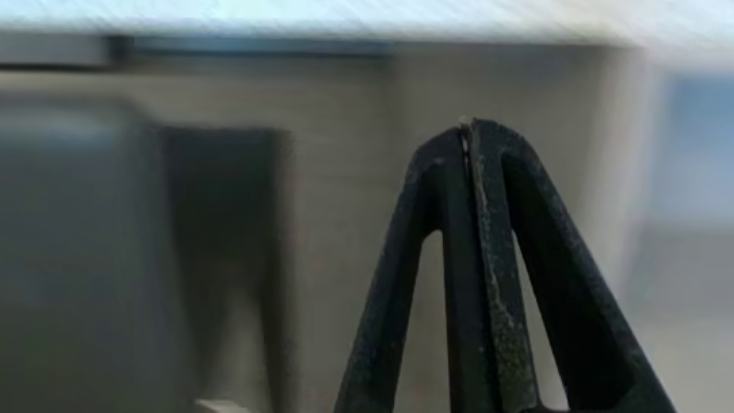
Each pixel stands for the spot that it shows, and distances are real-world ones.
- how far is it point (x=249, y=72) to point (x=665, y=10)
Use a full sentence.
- In the real scene, point (x=249, y=72) and point (x=665, y=10) are separated by 1.99m, point to point.
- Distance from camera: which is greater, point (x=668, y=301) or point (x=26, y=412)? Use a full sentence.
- Measured from the camera, the farther of point (x=668, y=301) and point (x=26, y=412) is point (x=668, y=301).
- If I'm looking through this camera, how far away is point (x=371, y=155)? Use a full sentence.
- The distance from the camera to point (x=371, y=155) comes out to 2.01m.
